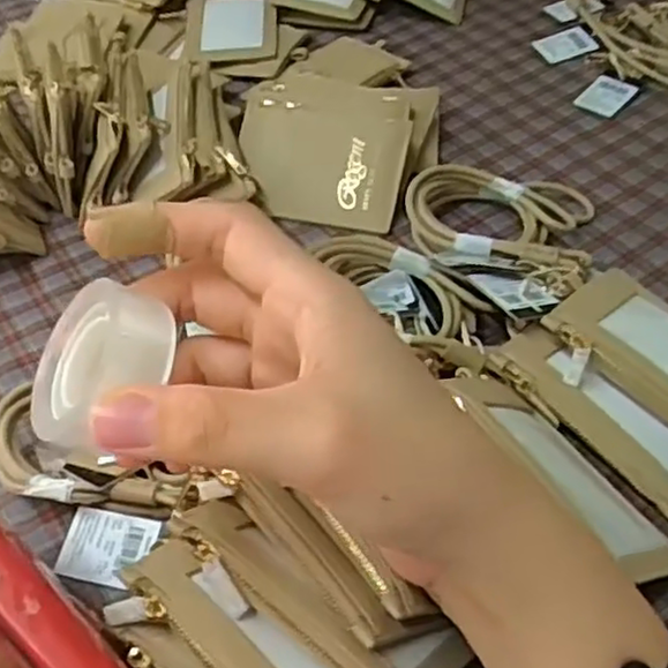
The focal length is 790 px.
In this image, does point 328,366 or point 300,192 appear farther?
point 300,192

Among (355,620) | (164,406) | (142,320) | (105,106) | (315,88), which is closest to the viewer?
(164,406)

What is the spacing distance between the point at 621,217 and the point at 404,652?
0.313m

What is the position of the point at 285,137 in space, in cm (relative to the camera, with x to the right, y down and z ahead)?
(-3.1, -12.4, 50.9)

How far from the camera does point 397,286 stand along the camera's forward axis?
1.405 feet

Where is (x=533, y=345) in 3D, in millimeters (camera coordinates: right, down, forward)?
(96, 6, 379)

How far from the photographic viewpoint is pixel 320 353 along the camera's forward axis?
0.711ft

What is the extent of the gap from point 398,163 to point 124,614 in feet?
1.025

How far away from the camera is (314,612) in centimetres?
26.4

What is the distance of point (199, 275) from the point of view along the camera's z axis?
0.841 feet

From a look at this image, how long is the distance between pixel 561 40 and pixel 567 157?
14.5cm

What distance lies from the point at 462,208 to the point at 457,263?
0.070 m

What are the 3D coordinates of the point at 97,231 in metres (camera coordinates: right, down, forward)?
(-0.071, -0.031, 0.240)

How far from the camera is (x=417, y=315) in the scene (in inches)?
15.83

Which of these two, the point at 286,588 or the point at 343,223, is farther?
the point at 343,223

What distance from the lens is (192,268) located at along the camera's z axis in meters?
0.257

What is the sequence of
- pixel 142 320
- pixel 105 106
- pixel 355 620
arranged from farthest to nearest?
pixel 105 106 > pixel 355 620 > pixel 142 320

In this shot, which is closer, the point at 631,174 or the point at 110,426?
the point at 110,426

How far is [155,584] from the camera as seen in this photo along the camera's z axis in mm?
281

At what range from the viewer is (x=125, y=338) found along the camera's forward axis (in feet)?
0.715

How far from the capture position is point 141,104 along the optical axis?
497 mm

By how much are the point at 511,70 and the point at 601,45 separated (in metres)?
0.072

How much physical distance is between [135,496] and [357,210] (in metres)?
0.229
